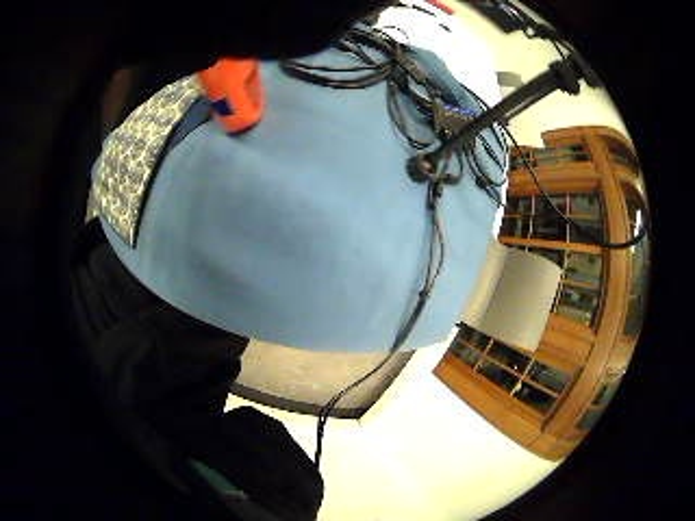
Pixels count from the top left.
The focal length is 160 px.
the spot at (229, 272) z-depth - 13.2 cm.
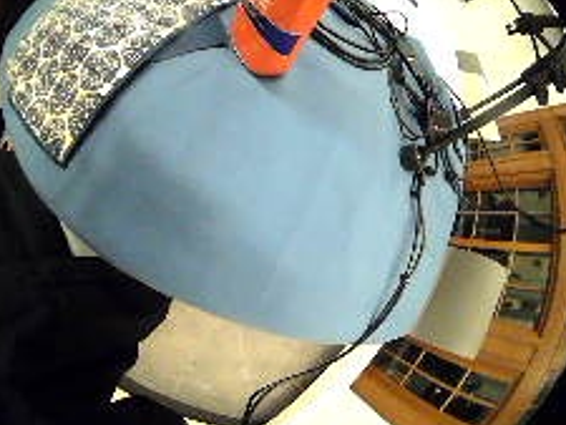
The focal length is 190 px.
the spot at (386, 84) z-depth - 20.4 cm.
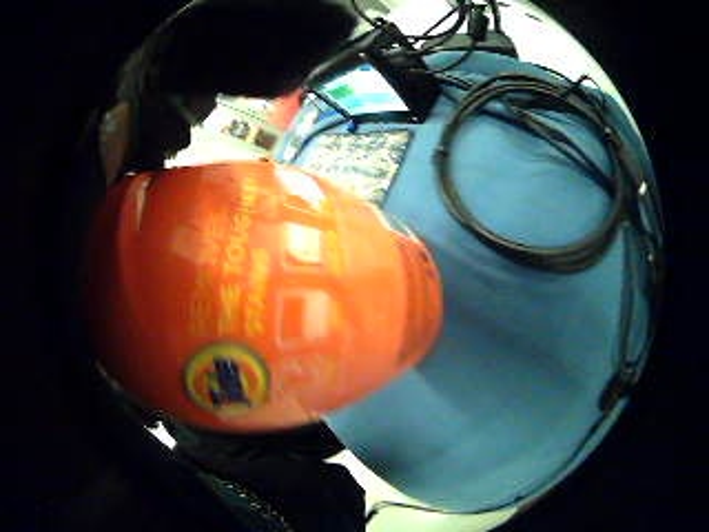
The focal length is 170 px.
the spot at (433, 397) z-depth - 9.1 cm.
